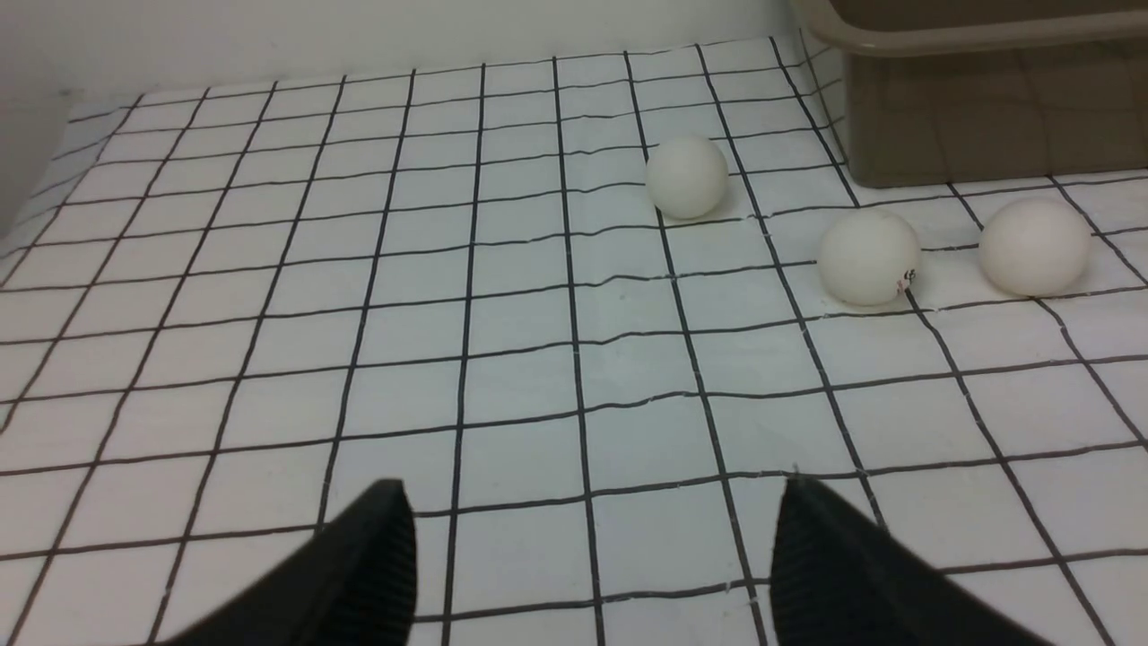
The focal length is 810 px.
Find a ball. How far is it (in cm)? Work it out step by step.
Pixel: (687, 169)
Edge pixels: (687, 135), (687, 218)
Apparent size = 218 − 135 = 83 px
Physical size ≈ 3.9 cm
Distance from the camera = focal length × physical size / apparent size = 810 × 3.9 / 83 = 38.1 cm
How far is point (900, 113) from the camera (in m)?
0.37
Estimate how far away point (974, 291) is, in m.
0.35
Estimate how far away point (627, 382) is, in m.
0.32
